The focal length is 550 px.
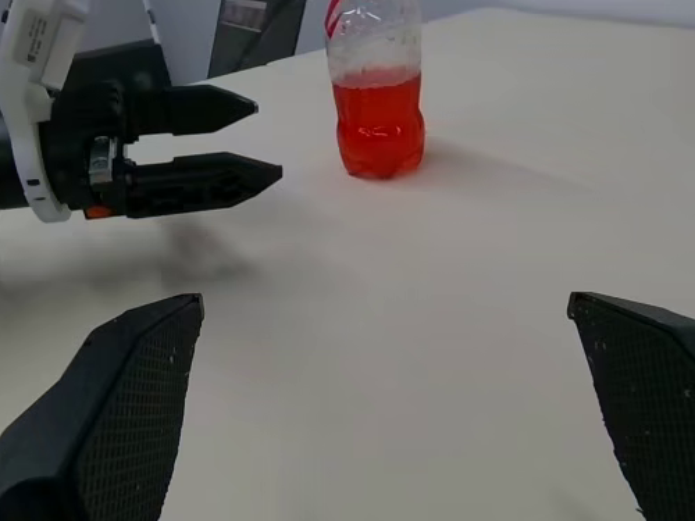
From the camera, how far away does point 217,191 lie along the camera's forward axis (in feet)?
0.900

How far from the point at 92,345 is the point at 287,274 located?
0.810 ft

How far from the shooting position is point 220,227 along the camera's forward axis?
37.1 cm

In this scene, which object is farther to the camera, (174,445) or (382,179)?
(382,179)

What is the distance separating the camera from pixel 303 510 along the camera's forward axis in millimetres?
194

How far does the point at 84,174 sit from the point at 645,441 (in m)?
0.256

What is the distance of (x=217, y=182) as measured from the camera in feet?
0.884

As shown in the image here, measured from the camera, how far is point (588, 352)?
3.93 inches

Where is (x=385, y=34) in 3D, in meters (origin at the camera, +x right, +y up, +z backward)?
(0.024, 0.146, -0.352)

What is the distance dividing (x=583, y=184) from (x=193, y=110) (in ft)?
0.841

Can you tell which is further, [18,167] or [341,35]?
[341,35]

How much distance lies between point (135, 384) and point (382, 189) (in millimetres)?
336

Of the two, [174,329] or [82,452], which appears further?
[174,329]

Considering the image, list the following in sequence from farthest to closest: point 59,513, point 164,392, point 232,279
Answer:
point 232,279 > point 164,392 > point 59,513

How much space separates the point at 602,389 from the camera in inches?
3.72

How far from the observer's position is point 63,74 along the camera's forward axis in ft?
0.802

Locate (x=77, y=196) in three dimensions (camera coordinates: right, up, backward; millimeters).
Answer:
(-134, 32, -266)

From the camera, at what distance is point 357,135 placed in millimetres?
386

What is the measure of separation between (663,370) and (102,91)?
0.279 meters

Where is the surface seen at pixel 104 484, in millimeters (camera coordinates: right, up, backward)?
(-28, -26, -62)

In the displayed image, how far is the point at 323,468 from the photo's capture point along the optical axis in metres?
0.208

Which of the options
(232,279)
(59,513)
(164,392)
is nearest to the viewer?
(59,513)

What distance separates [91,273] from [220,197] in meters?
0.124
